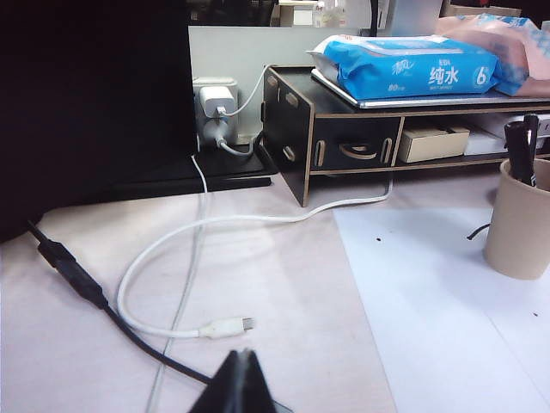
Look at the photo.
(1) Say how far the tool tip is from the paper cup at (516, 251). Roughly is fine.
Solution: Distance is 13in.
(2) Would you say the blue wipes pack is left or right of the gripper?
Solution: Right, I think.
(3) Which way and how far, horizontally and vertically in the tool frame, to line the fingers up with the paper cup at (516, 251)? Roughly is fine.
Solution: The gripper should go 8in to the right and 5in down.
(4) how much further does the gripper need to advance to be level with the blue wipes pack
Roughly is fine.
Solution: About 14in along the axis.
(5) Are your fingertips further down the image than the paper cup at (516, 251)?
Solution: Yes.
